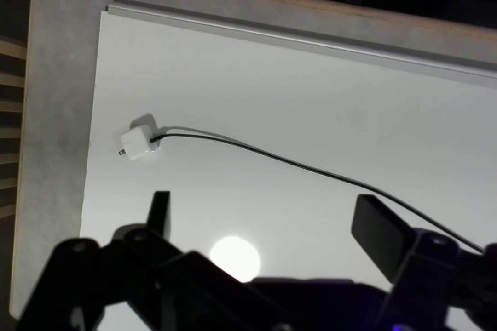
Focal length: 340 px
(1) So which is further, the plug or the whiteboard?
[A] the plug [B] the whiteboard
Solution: [A]
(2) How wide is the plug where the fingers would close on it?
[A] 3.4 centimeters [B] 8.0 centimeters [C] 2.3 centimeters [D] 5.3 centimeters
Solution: [D]
